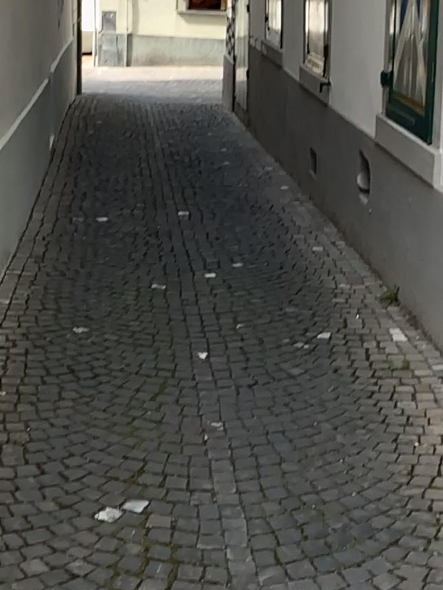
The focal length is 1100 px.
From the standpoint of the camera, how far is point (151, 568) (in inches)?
130

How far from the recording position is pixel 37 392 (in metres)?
4.57

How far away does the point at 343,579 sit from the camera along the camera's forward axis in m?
3.27

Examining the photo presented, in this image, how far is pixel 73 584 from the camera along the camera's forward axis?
10.5 ft

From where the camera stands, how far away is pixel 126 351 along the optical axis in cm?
510

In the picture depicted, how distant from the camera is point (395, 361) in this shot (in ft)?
16.3

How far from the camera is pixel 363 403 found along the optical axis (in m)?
4.53

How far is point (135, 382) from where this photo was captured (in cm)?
476
